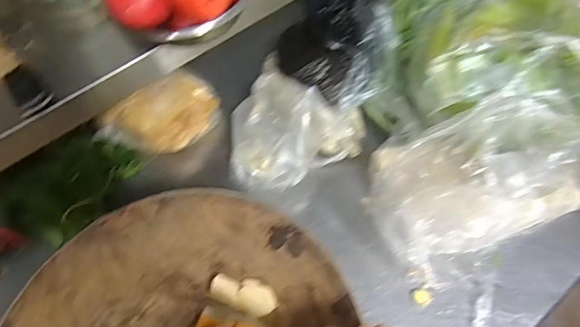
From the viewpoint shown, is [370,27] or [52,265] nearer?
[52,265]

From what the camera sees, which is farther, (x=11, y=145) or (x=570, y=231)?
(x=570, y=231)

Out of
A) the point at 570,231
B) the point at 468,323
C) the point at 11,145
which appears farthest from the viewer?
the point at 570,231

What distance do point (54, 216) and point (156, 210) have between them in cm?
19.4

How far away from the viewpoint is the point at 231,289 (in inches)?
20.16

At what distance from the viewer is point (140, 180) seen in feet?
2.309

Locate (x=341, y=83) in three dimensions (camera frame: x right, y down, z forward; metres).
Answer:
(0.088, -0.136, 0.685)

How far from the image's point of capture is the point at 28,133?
1.424 feet

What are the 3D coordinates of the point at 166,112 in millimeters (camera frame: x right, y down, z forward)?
(-206, -86, 672)

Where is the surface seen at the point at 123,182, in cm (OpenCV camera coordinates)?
(-28.7, 3.2, 69.3)

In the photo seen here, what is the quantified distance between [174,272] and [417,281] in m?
0.348

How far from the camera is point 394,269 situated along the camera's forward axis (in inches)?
23.90

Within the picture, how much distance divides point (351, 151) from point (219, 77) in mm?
329

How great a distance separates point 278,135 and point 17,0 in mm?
374

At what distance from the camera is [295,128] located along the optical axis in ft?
2.023

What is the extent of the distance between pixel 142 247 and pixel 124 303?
0.074m

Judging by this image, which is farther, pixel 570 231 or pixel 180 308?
pixel 570 231

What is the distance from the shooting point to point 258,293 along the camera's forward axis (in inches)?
20.04

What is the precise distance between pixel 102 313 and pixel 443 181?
451mm

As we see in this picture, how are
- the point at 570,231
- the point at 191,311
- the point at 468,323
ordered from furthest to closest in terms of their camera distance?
the point at 570,231 → the point at 468,323 → the point at 191,311

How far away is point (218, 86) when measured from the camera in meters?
0.833

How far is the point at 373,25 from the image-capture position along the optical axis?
2.297 ft

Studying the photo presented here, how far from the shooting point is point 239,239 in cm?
56.2
